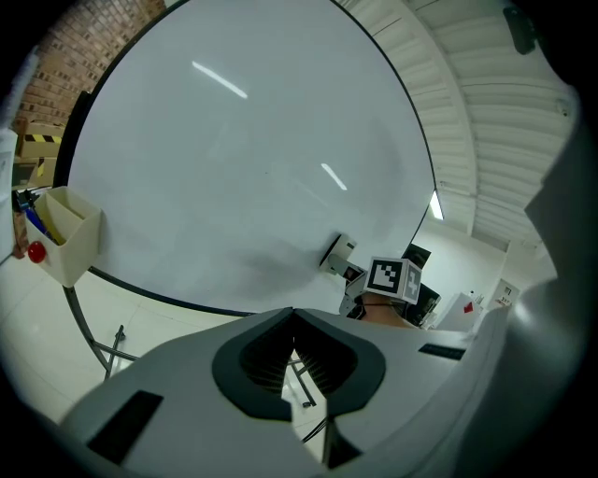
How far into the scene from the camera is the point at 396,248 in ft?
1.986

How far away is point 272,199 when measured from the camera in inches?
10.11

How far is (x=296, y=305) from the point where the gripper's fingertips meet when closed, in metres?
0.353

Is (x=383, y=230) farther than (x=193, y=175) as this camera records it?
Yes

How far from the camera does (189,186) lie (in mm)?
185

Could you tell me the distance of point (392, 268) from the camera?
0.674 feet

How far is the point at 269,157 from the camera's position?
0.224 meters

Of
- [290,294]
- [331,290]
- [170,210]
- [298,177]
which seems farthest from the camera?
[331,290]

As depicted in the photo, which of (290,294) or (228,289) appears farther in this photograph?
(290,294)

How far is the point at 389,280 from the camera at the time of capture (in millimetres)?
201

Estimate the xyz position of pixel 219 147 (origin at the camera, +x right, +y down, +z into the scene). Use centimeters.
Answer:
(-12.0, -13.5, 18.4)

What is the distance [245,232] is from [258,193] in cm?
7.7

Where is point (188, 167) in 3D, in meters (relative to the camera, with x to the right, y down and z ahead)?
(-0.165, -0.103, 0.174)

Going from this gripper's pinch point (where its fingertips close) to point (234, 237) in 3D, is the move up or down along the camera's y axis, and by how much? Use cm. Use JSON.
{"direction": "up", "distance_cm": 4.7}

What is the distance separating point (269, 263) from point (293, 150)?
0.238 m

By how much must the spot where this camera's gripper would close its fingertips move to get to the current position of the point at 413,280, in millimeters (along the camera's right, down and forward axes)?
(184, 23, 77)

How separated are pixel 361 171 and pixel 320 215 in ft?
0.520

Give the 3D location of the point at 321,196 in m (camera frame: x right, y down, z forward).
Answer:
(0.057, -0.083, 0.302)

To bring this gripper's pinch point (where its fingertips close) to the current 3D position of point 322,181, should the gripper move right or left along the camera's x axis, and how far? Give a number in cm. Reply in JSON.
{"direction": "right", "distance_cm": 4.9}

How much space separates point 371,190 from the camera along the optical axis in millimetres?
366

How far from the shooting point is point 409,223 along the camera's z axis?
583 millimetres

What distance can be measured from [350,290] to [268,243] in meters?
0.191

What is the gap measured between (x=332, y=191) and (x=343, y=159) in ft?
0.259

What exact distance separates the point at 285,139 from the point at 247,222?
0.165 meters

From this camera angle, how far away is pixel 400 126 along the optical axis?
1.078ft

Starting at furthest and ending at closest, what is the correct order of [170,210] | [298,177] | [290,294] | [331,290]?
1. [331,290]
2. [290,294]
3. [298,177]
4. [170,210]

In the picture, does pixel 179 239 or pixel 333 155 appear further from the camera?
pixel 333 155
